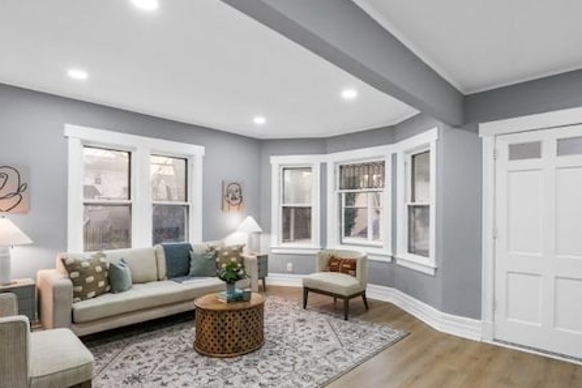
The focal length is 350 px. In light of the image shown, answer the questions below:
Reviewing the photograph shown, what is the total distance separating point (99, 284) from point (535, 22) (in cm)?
430

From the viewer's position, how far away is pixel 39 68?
340 centimetres

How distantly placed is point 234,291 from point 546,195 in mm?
3035

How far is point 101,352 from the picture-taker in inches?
129

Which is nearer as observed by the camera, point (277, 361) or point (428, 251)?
point (277, 361)

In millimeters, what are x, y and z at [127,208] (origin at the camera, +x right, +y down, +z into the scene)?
(-2097, 202, 4668)

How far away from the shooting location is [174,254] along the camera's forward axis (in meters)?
4.54

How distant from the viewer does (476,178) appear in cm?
355

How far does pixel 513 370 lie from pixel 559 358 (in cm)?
56

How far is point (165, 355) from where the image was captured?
314cm

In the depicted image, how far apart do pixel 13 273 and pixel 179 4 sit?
3.23 m

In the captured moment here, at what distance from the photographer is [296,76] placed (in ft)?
11.2

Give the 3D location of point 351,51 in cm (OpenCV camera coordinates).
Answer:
(36, -83, 212)

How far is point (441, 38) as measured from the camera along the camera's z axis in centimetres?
260

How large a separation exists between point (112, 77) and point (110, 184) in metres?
1.52

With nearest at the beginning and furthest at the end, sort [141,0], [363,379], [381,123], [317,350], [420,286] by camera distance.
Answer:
1. [141,0]
2. [363,379]
3. [317,350]
4. [420,286]
5. [381,123]

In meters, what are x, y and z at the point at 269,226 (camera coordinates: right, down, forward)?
(-0.35, 0.58, 6.05)

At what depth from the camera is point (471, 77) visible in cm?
331

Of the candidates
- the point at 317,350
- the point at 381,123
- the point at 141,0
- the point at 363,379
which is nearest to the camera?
the point at 141,0

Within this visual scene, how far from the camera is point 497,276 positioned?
11.1 ft

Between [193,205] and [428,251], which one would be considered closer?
[428,251]

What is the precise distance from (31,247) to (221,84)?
2.61m

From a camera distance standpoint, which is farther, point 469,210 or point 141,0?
point 469,210
